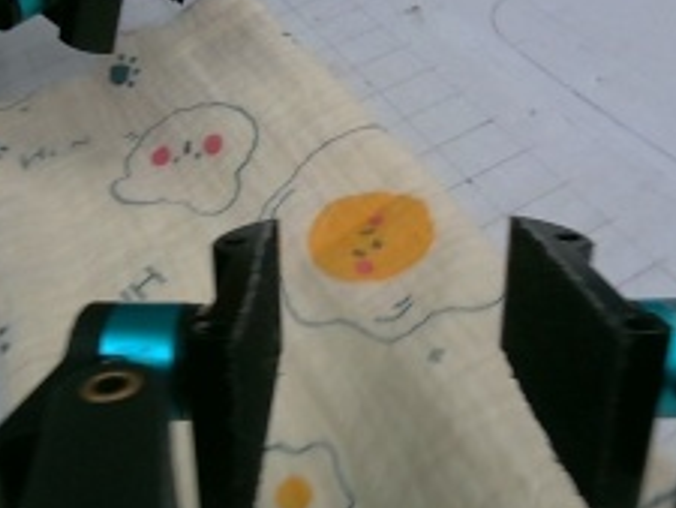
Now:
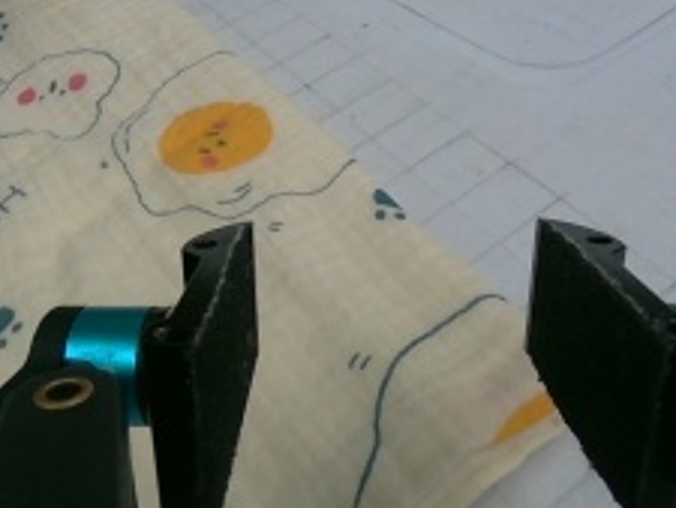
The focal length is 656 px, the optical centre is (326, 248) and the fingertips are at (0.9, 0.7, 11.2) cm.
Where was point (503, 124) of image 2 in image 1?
out of view
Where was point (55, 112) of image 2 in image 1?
[191, 179]
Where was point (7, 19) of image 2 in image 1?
[139, 63]
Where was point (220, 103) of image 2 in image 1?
[375, 193]
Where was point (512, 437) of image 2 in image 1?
out of view
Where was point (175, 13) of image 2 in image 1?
[318, 72]
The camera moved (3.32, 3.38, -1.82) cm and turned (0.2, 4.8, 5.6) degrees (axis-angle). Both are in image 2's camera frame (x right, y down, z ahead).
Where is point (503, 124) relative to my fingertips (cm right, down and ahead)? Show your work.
In image 1: out of view, so can't triangulate
Depth ≈ 20.9 cm
Right of the camera = (x − centre x) × depth / focal length = (503 − 326) × 20.9 / 656 = 5.6 cm
Down from the camera = (y − centre y) × depth / focal length = (124 − 248) × 20.9 / 656 = -4.0 cm
From the fingertips = (right, down, depth) − fingertips = (5.6, -4.0, 20.9) − (0.9, 0.7, 11.2) = (4.7, -4.7, 9.7) cm
Between the fingers? no
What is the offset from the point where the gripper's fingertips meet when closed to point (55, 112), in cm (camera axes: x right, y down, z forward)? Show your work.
In image 1: (191, 179)
Lens distortion: small
Without the rotation = (191, 179) rotated by (-0.2, -4.8, -5.6) degrees = (127, 196)
Disparity in y = 196 − 112 = 84 px
Pixels from centre = 196 − 248 = -52 px
Depth = (focal length × move down − pixels from centre × move ahead) / disparity = (656 × 3.38 − (-52) × (-1.82)) / 84 = (2217.28 − 94.64) / 84 = 2122.64 / 84 = 25.3 cm
Right of the camera = (x − centre x) × depth / focal length = (55 − 326) × 25.3 / 656 = -10.5 cm
Down from the camera = (y − centre y) × depth / focal length = (112 − 248) × 25.3 / 656 = -5.2 cm
From the fingertips = (right, down, depth) − fingertips = (-10.5, -5.2, 25.3) − (0.9, 0.7, 11.2) = (-11.4, -5.9, 14.1) cm
Between the fingers? no
